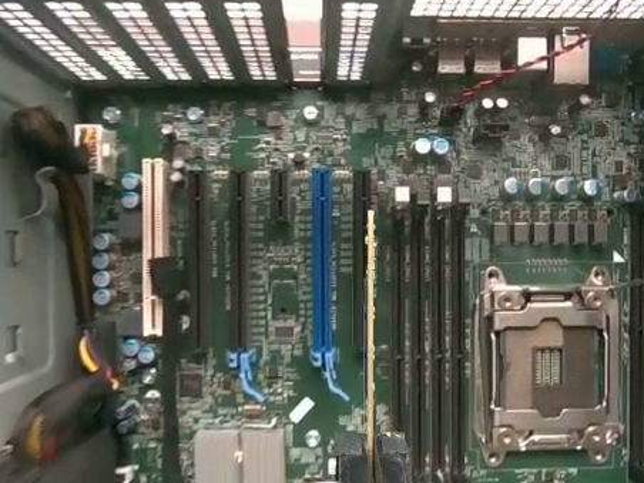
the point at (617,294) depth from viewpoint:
285 mm
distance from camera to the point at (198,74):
271 mm
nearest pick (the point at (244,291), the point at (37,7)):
The point at (37,7)
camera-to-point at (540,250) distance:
287 mm
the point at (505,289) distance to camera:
282 mm
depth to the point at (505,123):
277 mm
